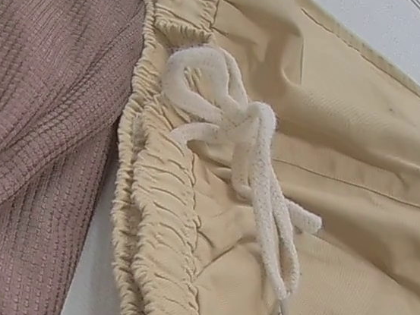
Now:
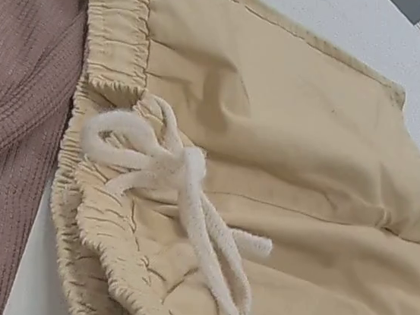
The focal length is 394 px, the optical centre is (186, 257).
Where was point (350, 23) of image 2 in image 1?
[394, 42]
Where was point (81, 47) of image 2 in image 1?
[138, 51]
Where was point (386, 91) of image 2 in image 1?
out of view
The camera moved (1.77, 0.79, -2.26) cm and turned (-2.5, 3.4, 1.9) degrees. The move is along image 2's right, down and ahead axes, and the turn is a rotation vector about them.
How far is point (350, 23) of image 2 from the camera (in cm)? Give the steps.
In image 1: (394, 42)
Lens distortion: too large to triangulate
Depth by eye ~ 54.4 cm
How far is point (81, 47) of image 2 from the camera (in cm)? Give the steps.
In image 1: (138, 51)
Lens distortion: too large to triangulate
Depth by eye ~ 16.5 cm
